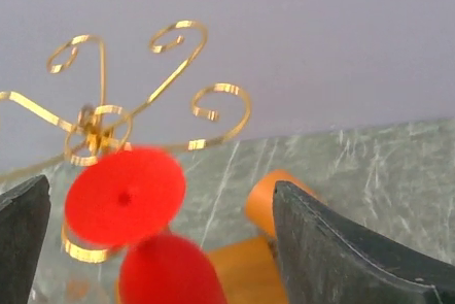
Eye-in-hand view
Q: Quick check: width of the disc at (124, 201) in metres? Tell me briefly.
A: The breadth of the disc at (124, 201) is about 0.074 m.
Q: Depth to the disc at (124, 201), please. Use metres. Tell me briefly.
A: Along the camera's viewing axis, the disc at (124, 201) is 0.267 m out.
